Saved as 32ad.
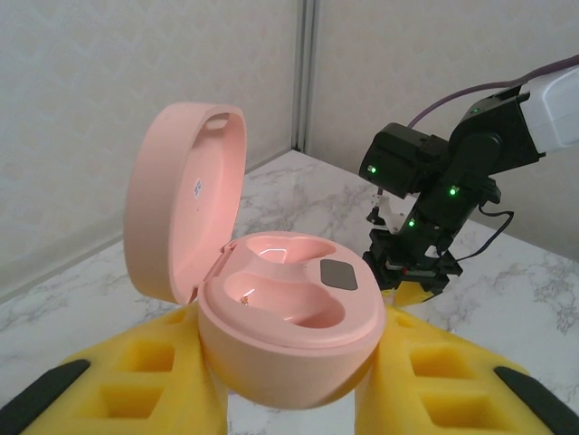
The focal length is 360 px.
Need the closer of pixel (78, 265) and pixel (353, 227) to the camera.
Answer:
pixel (78, 265)
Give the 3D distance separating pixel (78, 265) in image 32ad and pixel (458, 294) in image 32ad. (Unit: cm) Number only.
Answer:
57.0
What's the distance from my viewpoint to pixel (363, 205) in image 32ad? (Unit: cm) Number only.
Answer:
70.1
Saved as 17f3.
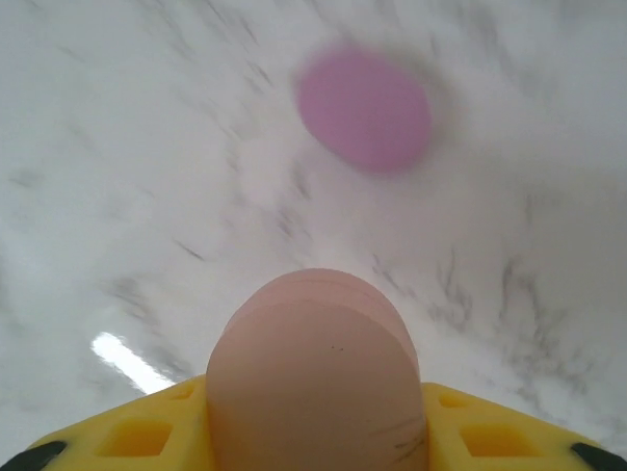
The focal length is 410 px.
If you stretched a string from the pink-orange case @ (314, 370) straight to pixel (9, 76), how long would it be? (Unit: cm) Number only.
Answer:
25.5
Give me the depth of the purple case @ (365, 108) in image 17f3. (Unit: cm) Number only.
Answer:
16.1
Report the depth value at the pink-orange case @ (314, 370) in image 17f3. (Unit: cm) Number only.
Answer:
7.3
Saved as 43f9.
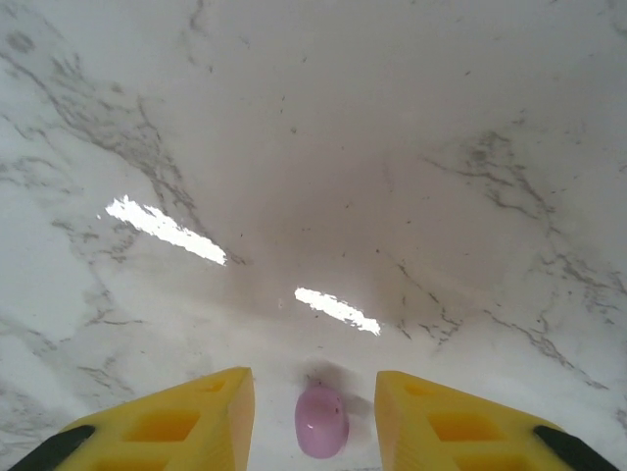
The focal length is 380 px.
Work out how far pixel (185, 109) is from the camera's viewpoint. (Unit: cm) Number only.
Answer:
8.9
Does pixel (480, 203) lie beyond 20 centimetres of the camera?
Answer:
No.
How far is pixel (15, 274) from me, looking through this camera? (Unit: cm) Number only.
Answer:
10.9
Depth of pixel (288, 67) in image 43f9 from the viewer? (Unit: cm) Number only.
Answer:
8.5
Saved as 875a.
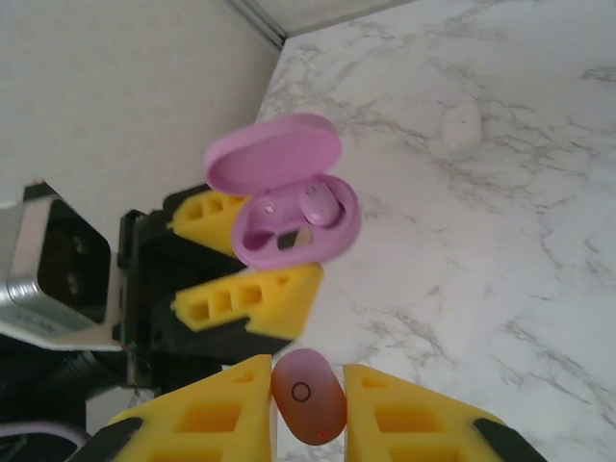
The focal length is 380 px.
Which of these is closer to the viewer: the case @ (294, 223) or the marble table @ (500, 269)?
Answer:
case
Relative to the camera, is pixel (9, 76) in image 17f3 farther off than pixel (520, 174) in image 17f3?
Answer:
Yes.
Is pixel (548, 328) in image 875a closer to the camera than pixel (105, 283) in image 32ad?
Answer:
Yes.
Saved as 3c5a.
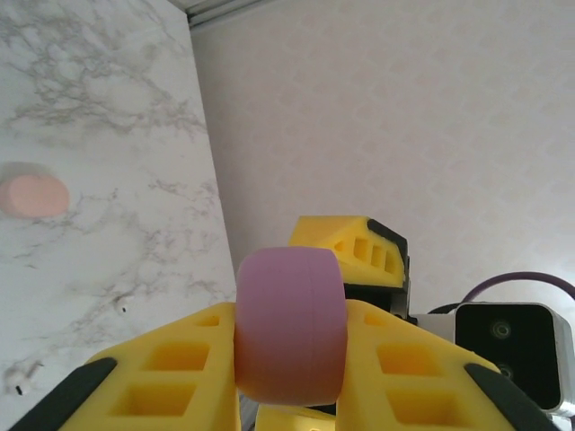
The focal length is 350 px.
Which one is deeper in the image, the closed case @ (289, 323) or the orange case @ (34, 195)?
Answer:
orange case
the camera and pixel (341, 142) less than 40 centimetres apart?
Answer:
No.
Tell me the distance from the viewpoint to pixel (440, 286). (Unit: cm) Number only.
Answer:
66.4
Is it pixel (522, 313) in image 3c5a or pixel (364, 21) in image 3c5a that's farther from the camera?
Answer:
pixel (364, 21) in image 3c5a
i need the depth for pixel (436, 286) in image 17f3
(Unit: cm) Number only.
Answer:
17.3
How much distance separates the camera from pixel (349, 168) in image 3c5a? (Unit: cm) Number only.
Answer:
69.7
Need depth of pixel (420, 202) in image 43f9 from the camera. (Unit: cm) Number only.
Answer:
9.5
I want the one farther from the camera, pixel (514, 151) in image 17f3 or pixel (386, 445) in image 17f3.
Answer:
pixel (514, 151) in image 17f3
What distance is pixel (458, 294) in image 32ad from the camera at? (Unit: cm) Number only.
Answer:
52.1
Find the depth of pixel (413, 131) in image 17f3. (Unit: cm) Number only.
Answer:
15.6
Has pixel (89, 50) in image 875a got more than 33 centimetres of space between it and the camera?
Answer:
Yes.
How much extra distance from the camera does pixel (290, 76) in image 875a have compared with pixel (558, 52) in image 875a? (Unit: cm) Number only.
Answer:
32.7
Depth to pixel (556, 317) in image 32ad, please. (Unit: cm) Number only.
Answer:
49.5
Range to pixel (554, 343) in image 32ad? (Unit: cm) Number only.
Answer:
45.8
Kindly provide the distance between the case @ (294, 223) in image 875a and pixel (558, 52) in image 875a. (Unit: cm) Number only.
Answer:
42.7
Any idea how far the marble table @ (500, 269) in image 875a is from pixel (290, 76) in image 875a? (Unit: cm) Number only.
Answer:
55.0
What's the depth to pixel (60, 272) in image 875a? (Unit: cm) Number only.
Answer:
13.4
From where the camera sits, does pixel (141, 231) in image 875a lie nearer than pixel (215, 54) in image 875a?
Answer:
Yes.
